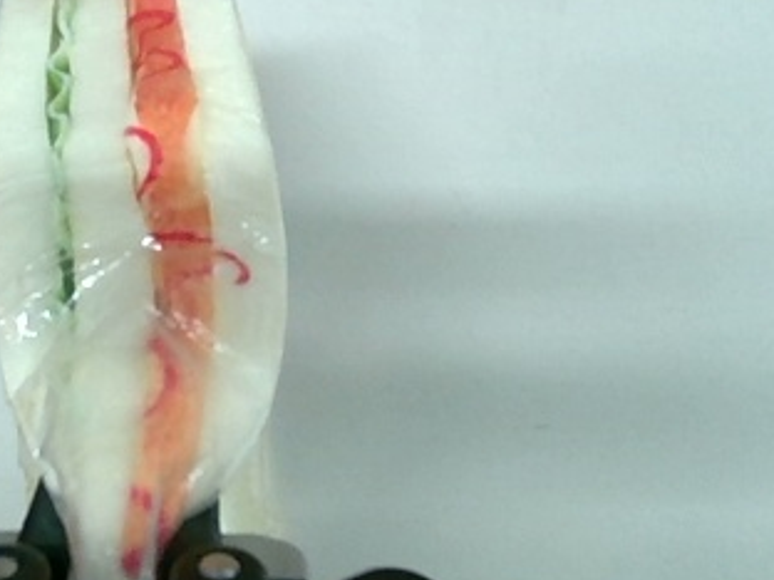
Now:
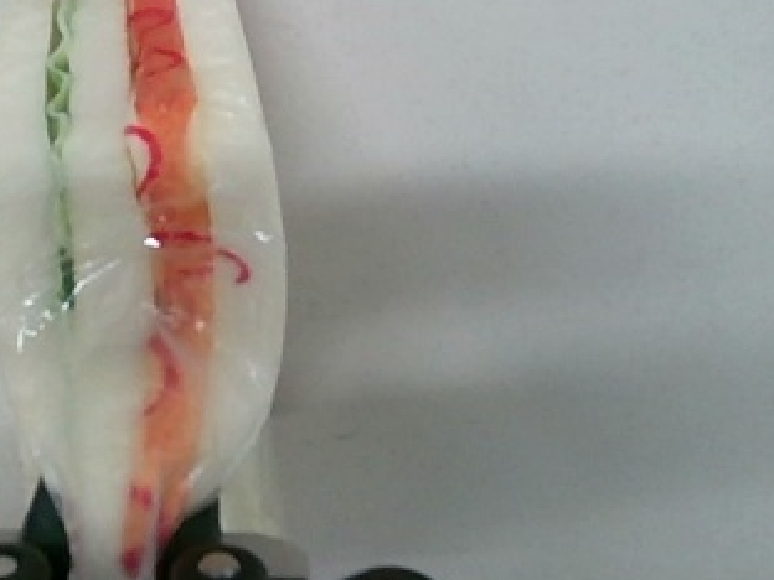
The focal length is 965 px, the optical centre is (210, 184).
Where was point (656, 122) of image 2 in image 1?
out of view
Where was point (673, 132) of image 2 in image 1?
out of view
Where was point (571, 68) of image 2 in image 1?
[741, 184]
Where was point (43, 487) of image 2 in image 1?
on the gripper
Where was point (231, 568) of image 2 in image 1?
on the gripper
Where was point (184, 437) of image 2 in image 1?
moved
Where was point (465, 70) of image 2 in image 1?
[666, 178]
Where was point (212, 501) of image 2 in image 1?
on the gripper
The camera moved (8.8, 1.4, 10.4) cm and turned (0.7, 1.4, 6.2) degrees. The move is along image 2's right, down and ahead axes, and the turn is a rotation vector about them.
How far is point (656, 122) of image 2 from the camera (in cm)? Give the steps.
In image 1: out of view, so can't triangulate
Depth ≈ 23.9 cm
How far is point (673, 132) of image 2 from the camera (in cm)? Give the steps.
In image 1: out of view, so can't triangulate
Depth ≈ 24.0 cm
